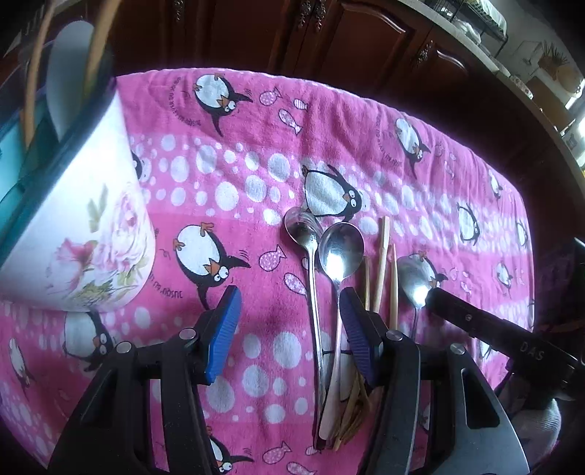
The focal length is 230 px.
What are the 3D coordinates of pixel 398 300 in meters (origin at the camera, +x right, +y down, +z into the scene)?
(0.088, 0.049, 0.162)

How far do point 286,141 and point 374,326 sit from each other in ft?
0.506

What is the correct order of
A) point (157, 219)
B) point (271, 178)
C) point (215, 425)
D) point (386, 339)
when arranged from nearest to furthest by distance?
point (386, 339), point (215, 425), point (157, 219), point (271, 178)

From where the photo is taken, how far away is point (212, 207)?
15.8 cm

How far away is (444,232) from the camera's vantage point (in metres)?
0.204

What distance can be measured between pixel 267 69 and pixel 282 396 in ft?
2.806

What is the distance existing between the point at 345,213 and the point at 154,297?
15.8 cm

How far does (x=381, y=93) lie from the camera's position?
692 millimetres

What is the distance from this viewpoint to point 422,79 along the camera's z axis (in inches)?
23.41

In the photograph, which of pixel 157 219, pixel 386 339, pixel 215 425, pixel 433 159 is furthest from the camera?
pixel 433 159

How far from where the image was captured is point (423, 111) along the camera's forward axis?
0.738 metres

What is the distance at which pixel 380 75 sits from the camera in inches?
24.40

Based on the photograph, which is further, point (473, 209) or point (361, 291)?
point (473, 209)

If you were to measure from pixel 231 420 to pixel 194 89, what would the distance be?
251 millimetres

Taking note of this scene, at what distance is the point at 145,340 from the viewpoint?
11.1cm

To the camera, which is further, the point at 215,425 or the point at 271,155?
the point at 271,155

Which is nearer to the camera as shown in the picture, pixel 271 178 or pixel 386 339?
pixel 386 339

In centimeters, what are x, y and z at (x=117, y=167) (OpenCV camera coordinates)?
(-6.6, -2.8, 6.5)

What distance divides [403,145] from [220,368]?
0.763 feet

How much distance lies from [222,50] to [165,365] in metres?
0.837

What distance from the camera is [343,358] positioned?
0.135 m

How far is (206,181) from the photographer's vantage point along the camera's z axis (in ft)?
0.539

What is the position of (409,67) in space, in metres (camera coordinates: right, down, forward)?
(0.445, -0.635, 0.563)
